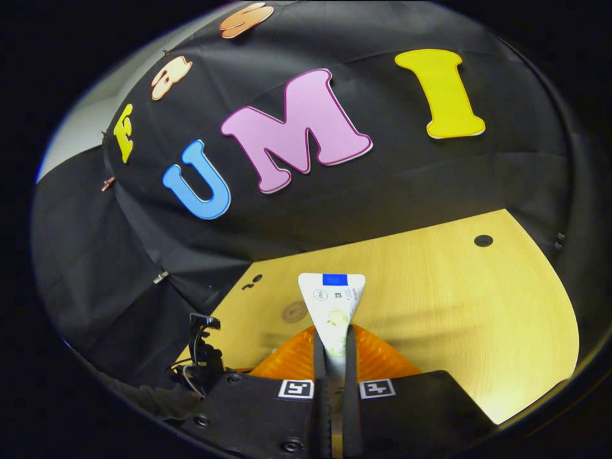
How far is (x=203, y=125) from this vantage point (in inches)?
20.28

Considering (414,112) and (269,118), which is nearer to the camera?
(414,112)

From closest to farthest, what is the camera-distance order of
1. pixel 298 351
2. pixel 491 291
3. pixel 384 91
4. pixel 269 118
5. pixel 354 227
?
pixel 298 351
pixel 491 291
pixel 384 91
pixel 269 118
pixel 354 227

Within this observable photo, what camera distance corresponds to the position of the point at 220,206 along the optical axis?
0.716 metres

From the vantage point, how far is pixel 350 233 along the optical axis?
684 mm

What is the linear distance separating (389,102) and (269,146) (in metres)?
0.342

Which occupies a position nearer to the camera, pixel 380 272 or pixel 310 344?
pixel 310 344

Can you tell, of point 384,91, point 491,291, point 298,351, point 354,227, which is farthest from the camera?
point 354,227

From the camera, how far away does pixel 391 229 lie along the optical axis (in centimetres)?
62.6

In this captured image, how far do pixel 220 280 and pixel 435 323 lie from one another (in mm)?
1061

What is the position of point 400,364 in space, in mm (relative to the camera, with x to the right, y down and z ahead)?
(45, 78, 74)

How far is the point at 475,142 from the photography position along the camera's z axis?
340 millimetres

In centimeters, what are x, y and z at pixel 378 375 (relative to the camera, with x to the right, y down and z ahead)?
(3.2, 7.9, 6.9)

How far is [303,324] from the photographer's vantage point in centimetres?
47.9

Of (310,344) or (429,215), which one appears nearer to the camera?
(310,344)

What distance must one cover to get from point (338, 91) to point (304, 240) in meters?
0.575

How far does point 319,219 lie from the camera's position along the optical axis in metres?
0.669

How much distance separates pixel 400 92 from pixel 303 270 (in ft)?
2.310

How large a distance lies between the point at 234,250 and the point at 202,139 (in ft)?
1.875

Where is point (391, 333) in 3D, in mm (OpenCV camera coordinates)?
(162, 234, 330)

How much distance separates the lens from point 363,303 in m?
0.447

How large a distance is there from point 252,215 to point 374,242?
44.2 cm

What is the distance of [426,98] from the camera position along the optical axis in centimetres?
32.2
